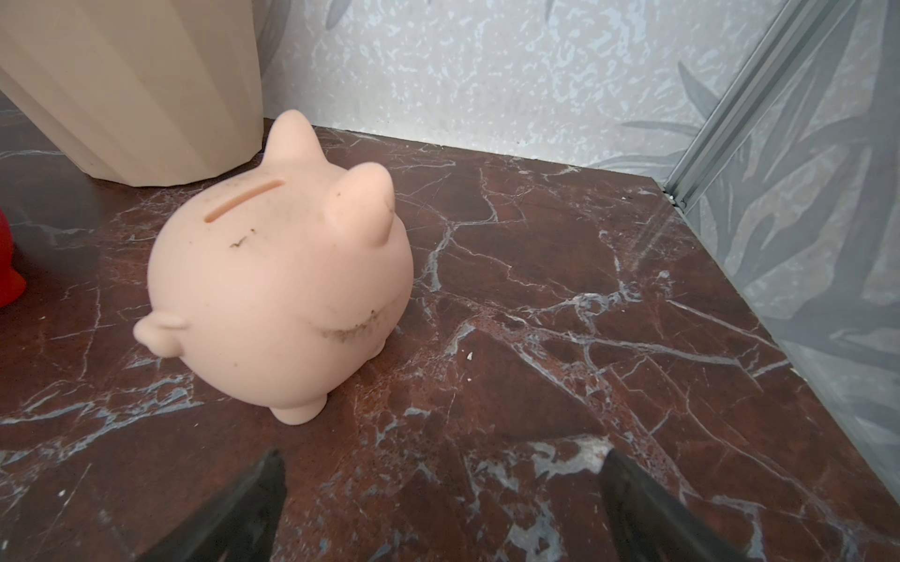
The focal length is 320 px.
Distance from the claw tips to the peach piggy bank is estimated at 8 cm.
